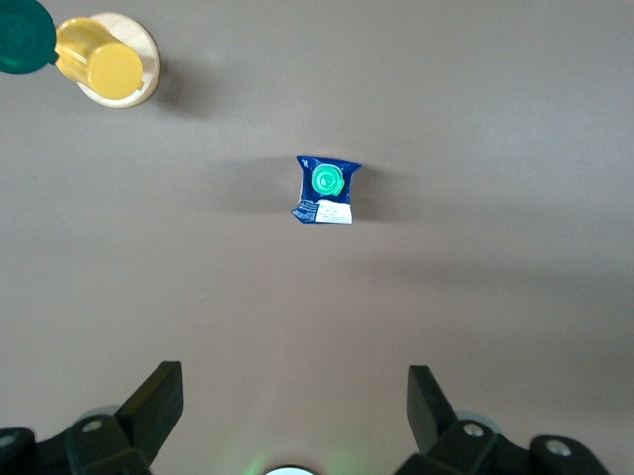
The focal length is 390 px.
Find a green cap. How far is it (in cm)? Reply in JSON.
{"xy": [329, 182], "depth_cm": 40.8}
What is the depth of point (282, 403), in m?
0.69
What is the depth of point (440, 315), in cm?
65.1
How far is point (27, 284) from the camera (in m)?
0.66
